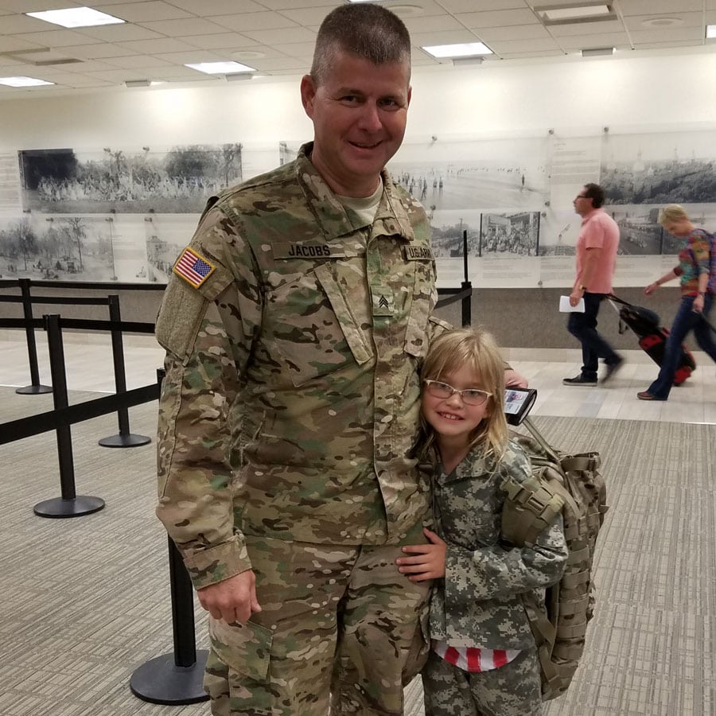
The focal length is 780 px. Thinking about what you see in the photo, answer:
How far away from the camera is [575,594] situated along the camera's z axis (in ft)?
6.25

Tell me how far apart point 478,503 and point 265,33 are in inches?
268

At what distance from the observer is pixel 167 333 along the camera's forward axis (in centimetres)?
153

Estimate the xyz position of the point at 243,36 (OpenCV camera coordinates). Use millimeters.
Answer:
(-1128, -3179, 7711)

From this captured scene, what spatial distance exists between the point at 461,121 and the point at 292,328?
338 inches

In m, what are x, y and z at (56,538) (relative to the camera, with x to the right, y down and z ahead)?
(-1.65, 0.98, 4.26)

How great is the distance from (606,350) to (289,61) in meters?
4.76

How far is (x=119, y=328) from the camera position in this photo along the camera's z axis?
4.59 m

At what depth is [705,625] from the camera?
3189 millimetres

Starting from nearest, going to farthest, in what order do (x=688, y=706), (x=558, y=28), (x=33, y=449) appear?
(x=688, y=706)
(x=33, y=449)
(x=558, y=28)

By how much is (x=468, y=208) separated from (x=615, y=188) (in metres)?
1.73

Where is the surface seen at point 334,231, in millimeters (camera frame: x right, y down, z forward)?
(-49, -266, 1636)

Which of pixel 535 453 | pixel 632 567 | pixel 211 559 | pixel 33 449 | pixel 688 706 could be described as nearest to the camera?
pixel 211 559

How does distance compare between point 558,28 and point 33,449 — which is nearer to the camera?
point 33,449

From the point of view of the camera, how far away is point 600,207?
790 centimetres

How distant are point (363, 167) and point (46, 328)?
3483 mm

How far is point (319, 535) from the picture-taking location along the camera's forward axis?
166 cm

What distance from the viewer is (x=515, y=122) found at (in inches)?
369

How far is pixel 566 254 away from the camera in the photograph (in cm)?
932

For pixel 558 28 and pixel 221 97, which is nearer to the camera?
pixel 558 28

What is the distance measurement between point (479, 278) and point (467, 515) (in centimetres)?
806

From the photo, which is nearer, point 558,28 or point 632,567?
point 632,567

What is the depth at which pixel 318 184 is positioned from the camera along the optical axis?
1.64 meters
